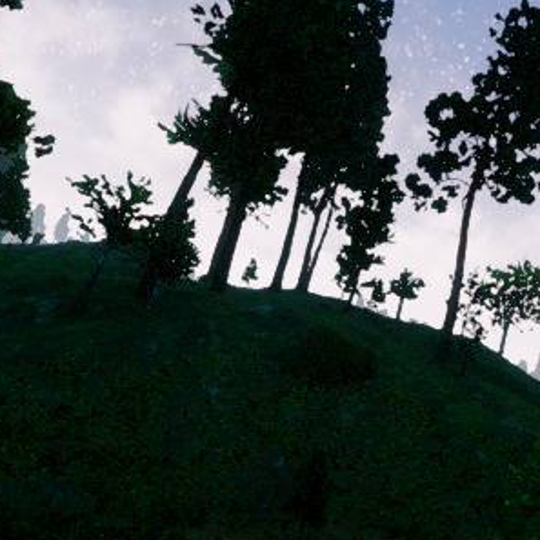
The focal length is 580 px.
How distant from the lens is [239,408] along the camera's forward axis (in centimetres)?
3351

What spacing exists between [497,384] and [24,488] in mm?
35245

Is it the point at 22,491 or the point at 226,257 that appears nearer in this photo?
the point at 22,491

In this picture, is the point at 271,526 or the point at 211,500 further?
the point at 211,500

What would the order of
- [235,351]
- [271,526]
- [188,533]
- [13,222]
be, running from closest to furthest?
1. [188,533]
2. [271,526]
3. [235,351]
4. [13,222]

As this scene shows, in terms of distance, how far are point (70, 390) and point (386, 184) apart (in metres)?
34.2

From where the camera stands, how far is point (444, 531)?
26757 millimetres

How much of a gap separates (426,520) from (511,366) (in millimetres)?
28284

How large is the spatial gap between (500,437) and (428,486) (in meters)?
8.03

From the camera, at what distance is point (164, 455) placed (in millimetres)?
29494

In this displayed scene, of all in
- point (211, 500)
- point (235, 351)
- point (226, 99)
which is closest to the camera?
point (211, 500)

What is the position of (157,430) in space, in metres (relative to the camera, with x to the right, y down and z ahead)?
(-5.43, 7.85, 31.28)

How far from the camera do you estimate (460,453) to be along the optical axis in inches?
1299

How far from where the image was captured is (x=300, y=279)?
65.8 metres

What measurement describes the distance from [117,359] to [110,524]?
14747 millimetres

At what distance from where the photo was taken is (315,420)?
33895 millimetres

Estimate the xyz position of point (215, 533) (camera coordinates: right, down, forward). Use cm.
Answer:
(-190, 999, 2416)

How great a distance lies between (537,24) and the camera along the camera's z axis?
5230 centimetres

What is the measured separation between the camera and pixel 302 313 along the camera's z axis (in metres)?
48.9

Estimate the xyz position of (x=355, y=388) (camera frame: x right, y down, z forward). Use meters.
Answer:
(5.65, 7.38, 37.81)

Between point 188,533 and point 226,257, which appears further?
point 226,257

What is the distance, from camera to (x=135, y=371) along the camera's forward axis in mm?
36514

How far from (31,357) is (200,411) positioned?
11.4 metres
